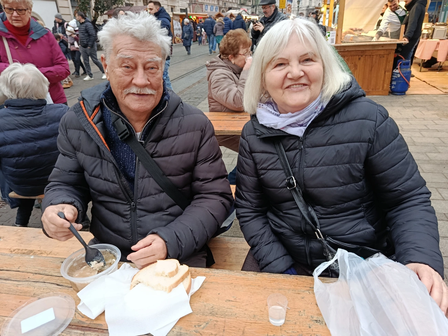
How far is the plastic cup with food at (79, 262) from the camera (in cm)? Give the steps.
Edges: (65, 278), (118, 248)
Actual span ≈ 13.2 cm
Span in pixels = √((118 − 65)² + (278 − 248)²) = 61 px
Focal length ≈ 310 px
Distance = focal length × actual span / span in pixels = 310 × 13.2 / 61 = 67.1 cm
